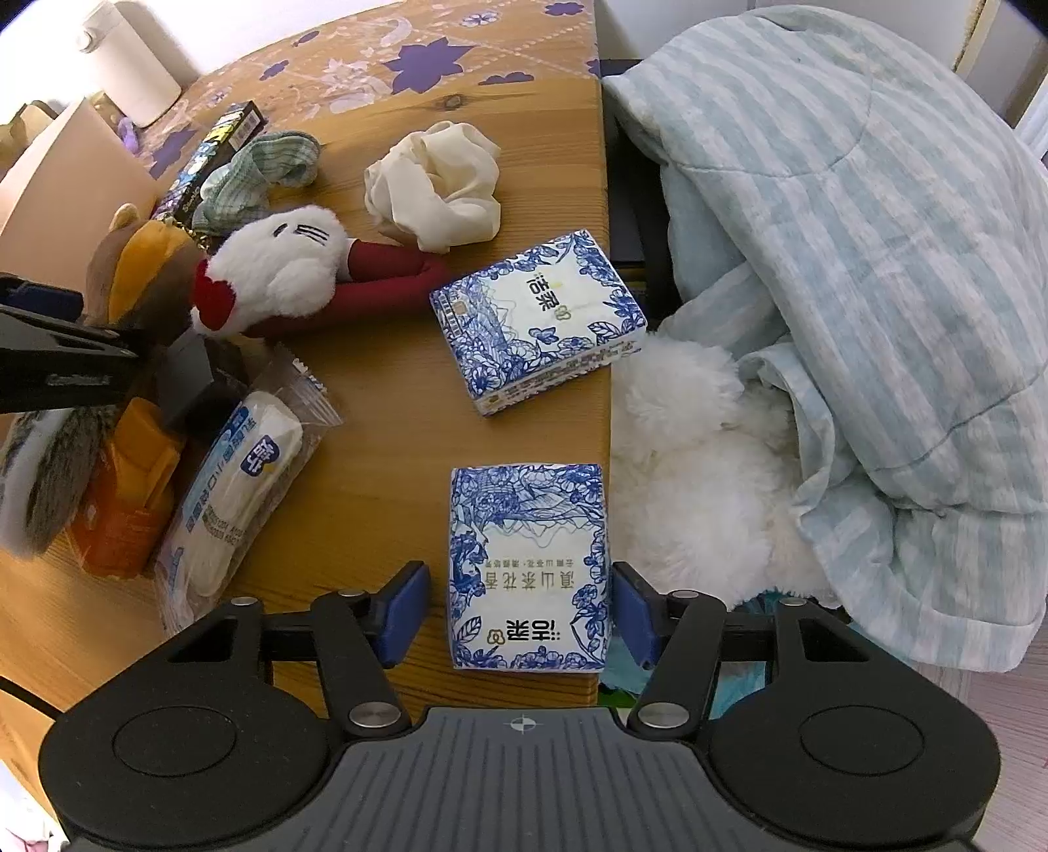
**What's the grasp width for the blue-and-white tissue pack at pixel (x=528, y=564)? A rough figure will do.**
41mm

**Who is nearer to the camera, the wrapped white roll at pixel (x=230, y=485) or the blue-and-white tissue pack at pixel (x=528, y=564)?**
the blue-and-white tissue pack

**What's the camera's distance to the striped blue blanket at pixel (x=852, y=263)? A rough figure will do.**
153mm

